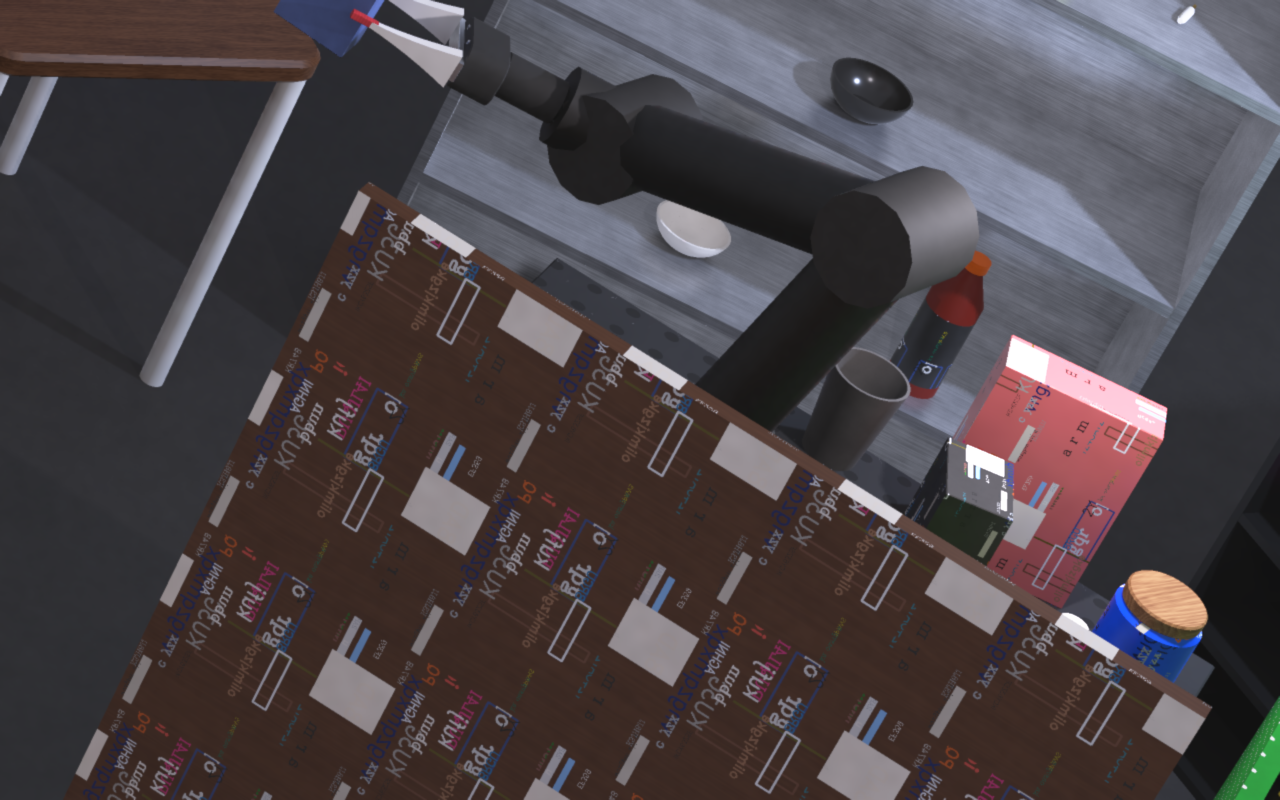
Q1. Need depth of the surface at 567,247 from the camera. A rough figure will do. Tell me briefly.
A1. Depth: 5.9 m.

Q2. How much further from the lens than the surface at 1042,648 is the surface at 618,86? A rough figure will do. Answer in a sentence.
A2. The surface at 618,86 sits 0.9 m further back.

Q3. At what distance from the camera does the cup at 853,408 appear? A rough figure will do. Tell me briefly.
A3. Roughly 4.9 m from the viewpoint.

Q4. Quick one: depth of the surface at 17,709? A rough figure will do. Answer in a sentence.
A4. That's 5.3 m.

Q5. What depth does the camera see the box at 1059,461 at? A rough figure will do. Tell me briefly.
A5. Looks like 4.9 m.

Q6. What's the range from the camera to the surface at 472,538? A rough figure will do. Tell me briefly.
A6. 4.1 m.

